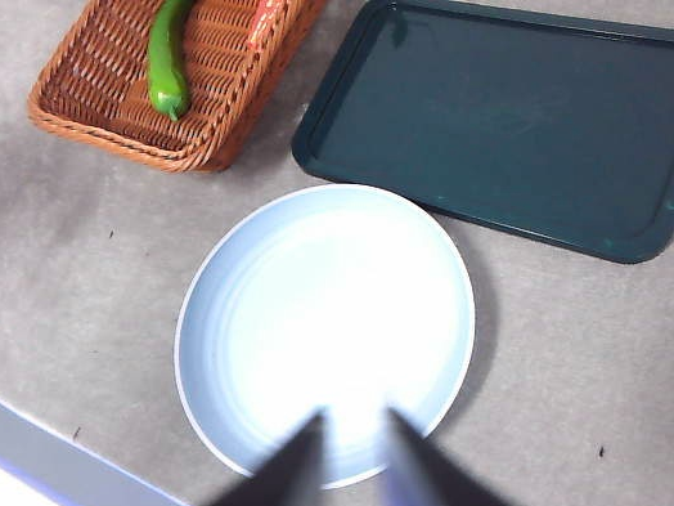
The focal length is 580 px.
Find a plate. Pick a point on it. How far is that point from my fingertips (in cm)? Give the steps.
Where the fingertips would meet: at (355, 419), depth: about 13.4 cm
Plate: at (329, 305), depth: about 39.4 cm
Ahead = object depth - fingertip depth = 39.4 - 13.4 = 26.0 cm
Right of the fingertips: about -1.8 cm
Down from the fingertips: about -2.7 cm
Total distance = sqrt(ahead^2 + right^2 + down^2) = sqrt(26.0^2 + (-1.8)^2 + (-2.7)^2) = 26.2 cm
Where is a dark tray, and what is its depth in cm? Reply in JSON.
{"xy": [556, 129], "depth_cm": 38.1}
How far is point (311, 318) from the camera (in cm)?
39.6
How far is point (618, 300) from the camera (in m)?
0.338
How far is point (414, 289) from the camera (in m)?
0.379
